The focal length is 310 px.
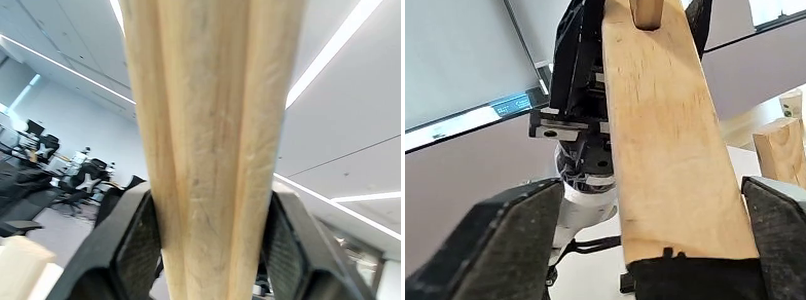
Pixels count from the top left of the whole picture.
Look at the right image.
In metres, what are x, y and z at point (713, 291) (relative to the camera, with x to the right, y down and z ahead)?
(0.029, 0.037, 0.077)

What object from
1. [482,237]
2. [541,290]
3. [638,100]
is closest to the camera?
[482,237]

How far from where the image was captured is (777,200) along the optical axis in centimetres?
7.1

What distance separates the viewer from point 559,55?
0.186 meters

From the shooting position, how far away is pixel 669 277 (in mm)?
80

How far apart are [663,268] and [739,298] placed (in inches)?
0.84

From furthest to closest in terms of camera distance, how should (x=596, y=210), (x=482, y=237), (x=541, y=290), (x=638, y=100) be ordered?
(x=596, y=210) > (x=638, y=100) > (x=541, y=290) > (x=482, y=237)

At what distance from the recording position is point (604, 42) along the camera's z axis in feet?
0.436

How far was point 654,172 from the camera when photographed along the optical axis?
0.324 feet

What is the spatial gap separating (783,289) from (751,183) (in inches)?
1.27

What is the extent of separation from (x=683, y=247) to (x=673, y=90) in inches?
2.35

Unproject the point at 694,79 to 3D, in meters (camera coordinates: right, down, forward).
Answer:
(0.034, -0.027, 0.119)

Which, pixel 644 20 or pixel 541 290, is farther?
pixel 644 20

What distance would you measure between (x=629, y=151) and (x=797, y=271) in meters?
0.061

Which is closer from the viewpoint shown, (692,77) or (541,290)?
(541,290)

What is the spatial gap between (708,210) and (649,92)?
50mm

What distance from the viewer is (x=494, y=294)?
0.218 ft

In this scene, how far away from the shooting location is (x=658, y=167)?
0.100 metres

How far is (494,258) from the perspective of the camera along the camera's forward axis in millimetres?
66

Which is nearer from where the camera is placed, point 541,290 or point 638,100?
point 541,290

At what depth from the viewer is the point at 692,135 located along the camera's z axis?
0.106 meters

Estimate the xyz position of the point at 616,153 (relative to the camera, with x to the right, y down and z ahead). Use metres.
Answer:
(0.004, 0.001, 0.105)

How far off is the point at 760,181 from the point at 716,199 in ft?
0.045
